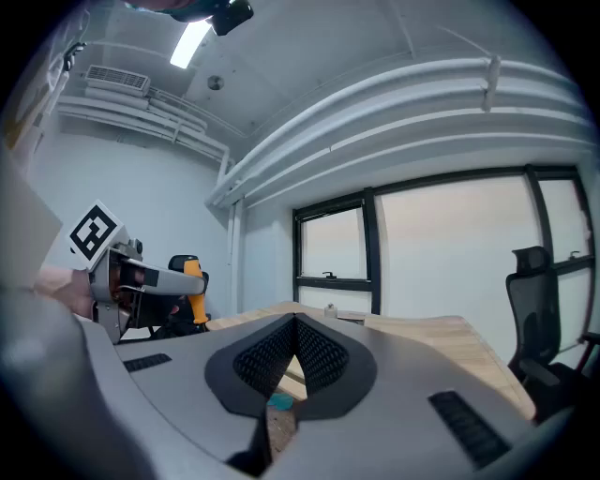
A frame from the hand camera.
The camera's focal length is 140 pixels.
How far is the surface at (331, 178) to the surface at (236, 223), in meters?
1.189 meters
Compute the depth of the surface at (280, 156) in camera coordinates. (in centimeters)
101.7 centimeters
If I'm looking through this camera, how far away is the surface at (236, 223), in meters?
1.622 meters
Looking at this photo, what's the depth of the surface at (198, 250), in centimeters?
151.6 centimeters
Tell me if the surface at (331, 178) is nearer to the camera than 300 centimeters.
Yes
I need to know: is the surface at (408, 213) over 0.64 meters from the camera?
Yes
